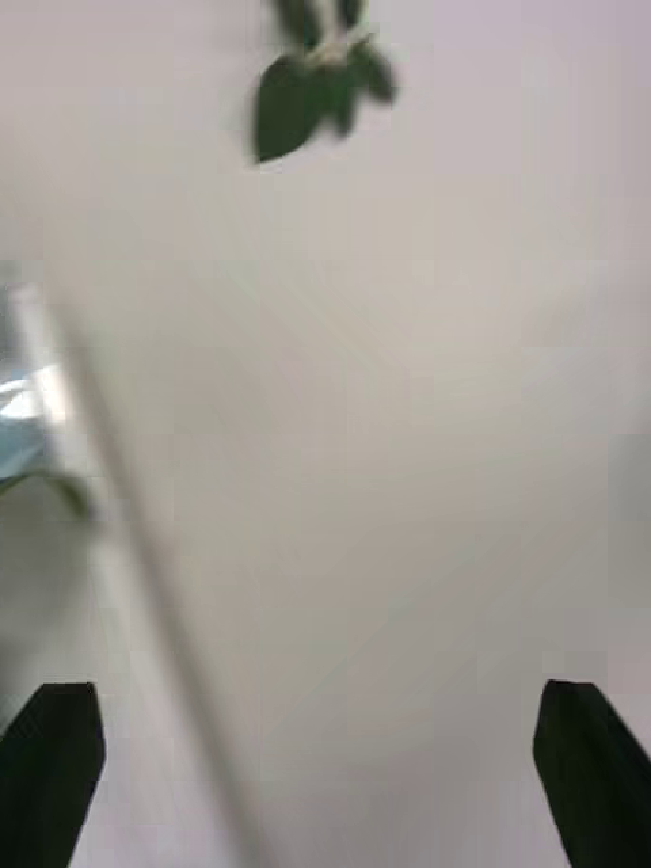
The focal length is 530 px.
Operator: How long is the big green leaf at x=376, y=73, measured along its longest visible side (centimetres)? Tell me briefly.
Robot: My estimate is 4.6 cm.
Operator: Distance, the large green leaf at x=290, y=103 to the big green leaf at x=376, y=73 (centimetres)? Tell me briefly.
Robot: Roughly 7.8 cm.
